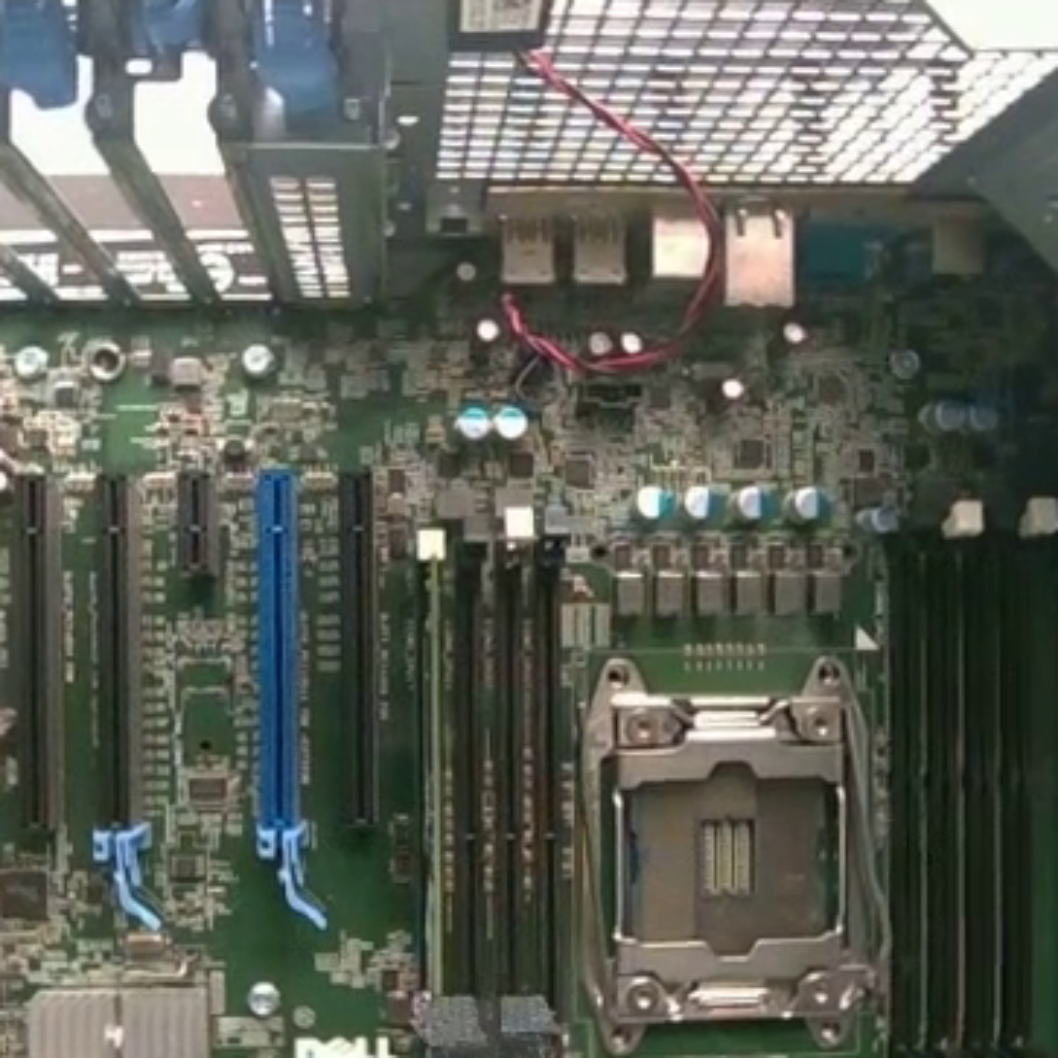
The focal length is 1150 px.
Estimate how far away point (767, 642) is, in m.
0.31
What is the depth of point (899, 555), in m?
0.30
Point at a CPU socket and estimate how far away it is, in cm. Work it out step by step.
Location: (718, 913)
Edge pixels: (720, 698), (729, 1021)
Apparent size = √((729 − 720)² + (1021 − 698)²) = 323 px
Real size ≈ 8.5 cm
Distance from the camera = focal length × real size ÷ apparent size = 1150 × 8.5 ÷ 323 = 30.3 cm
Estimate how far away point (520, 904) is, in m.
0.30
